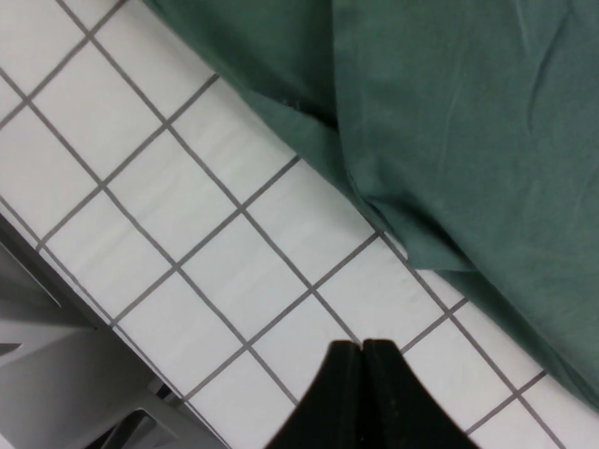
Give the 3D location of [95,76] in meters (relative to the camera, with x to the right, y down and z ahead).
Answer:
(-0.087, -0.064, 0.250)

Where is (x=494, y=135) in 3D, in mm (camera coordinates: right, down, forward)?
(80, -37, 230)

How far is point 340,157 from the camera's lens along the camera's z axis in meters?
0.24

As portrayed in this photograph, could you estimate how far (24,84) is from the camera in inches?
9.96

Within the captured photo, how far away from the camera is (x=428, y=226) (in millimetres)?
227

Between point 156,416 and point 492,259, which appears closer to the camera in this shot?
point 492,259

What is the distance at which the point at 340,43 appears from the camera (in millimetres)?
228

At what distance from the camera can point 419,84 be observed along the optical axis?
229mm

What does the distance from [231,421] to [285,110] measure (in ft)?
0.48

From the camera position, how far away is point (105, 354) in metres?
0.51

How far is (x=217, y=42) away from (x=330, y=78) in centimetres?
5.0

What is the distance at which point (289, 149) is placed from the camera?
0.25 metres

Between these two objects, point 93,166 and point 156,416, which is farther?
point 156,416

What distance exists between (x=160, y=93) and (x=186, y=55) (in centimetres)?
2.0

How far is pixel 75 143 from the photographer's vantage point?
0.837 feet

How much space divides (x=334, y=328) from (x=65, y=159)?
0.464ft

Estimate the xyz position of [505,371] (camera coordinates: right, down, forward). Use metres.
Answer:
(0.094, 0.067, 0.253)

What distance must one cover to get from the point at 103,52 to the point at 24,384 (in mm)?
300

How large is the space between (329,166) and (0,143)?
14.5 cm

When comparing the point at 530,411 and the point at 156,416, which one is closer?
the point at 530,411

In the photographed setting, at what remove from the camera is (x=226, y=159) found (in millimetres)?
251
